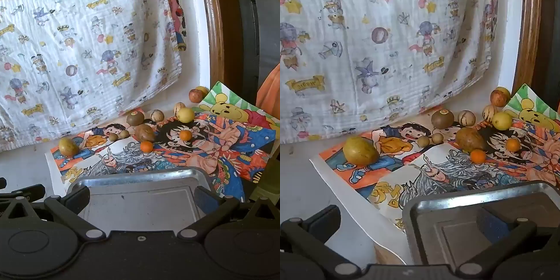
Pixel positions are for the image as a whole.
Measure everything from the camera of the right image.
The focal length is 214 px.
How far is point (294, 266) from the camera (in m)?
0.053
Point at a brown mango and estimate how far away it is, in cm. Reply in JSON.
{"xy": [469, 139], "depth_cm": 44.7}
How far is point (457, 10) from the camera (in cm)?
44.5
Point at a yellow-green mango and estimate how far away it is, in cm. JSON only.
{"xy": [360, 151], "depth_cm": 39.0}
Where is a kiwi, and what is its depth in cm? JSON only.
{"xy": [442, 118], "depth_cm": 53.7}
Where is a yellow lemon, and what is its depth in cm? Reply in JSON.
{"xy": [502, 120], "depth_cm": 54.9}
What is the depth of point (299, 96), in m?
0.344
